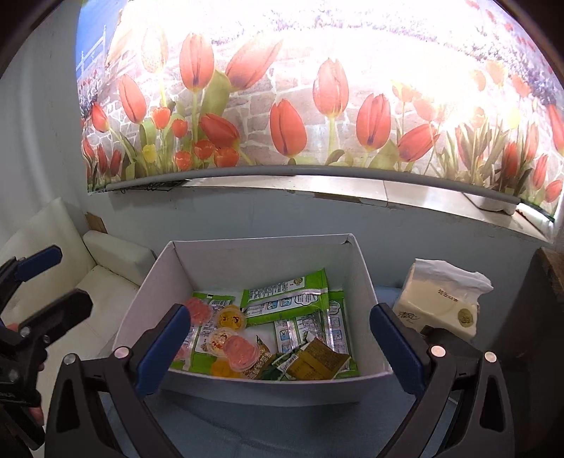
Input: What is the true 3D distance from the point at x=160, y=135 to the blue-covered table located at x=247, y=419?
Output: Roughly 21.2 inches
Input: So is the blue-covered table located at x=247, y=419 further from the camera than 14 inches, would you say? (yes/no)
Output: No
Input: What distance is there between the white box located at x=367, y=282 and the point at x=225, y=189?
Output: Roughly 14.2 inches
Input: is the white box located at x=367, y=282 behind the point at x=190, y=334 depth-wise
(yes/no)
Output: No
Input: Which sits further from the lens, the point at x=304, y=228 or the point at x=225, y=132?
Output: The point at x=304, y=228
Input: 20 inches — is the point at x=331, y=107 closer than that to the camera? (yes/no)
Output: Yes
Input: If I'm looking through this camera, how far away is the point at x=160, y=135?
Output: Roughly 15.0 inches
